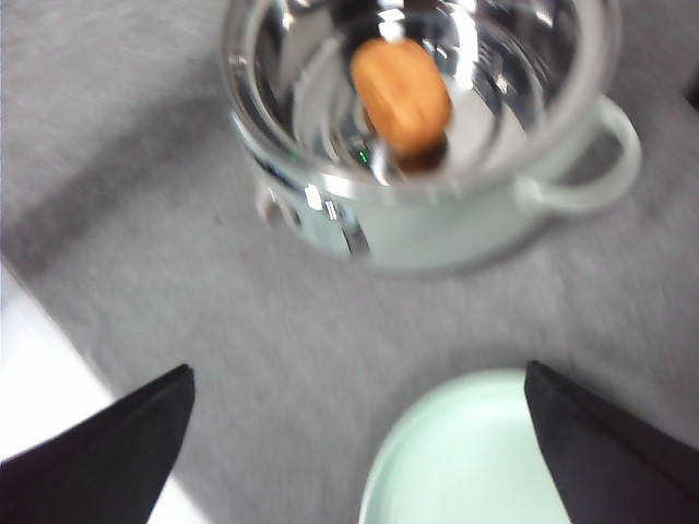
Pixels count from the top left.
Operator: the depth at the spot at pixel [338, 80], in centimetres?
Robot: The camera is 38.2 centimetres from the spot at pixel [338, 80].
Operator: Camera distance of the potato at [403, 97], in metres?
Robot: Close to 0.328 metres.
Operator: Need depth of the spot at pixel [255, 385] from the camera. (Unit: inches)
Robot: Close to 14.7 inches.
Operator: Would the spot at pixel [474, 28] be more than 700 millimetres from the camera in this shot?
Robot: Nope
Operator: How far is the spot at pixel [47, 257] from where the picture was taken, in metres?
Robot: I'd say 0.436 metres.
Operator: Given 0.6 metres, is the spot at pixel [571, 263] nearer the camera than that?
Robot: Yep
